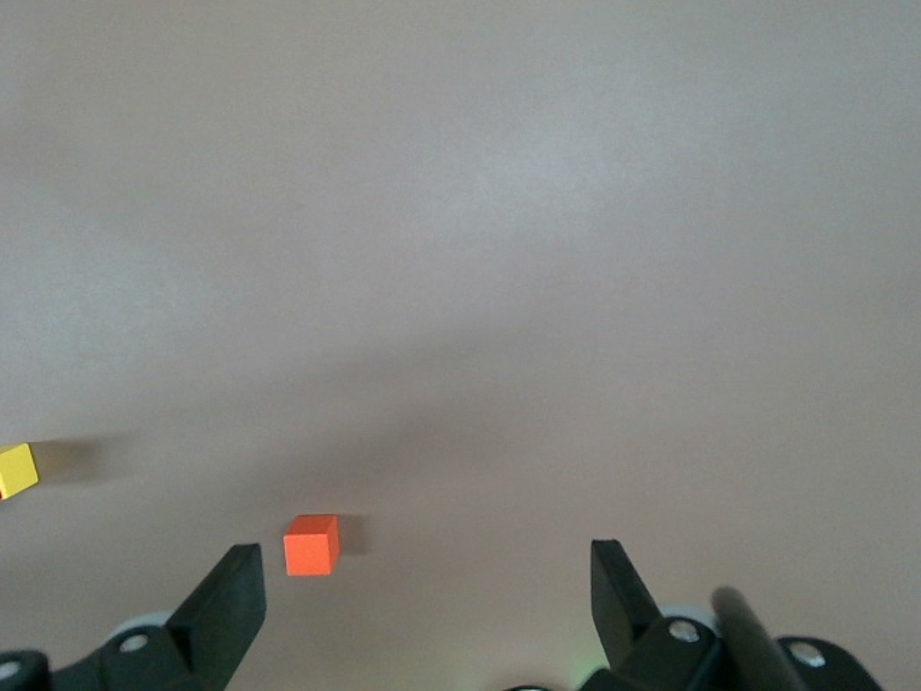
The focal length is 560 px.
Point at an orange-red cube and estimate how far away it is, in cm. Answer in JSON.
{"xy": [311, 539], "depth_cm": 61.4}
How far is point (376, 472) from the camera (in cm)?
65.2
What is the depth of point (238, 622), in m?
0.13
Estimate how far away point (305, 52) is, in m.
0.57
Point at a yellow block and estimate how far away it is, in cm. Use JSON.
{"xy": [17, 467], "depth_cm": 62.9}
